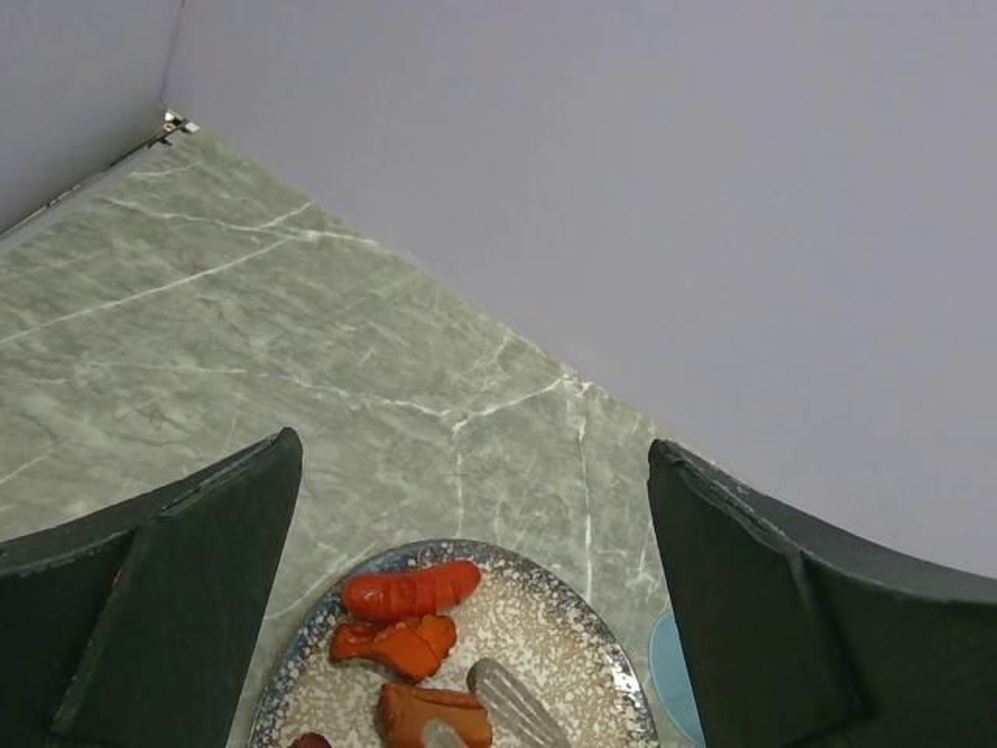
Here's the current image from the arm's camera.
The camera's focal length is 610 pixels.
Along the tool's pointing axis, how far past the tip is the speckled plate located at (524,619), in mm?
about 60 millimetres
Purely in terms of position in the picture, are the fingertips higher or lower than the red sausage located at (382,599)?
higher
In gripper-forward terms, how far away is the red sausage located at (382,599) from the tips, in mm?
about 42 millimetres
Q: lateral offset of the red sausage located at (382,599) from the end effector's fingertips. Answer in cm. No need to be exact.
6 centimetres left
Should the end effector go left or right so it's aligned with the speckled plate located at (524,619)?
right
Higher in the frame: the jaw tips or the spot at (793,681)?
the jaw tips
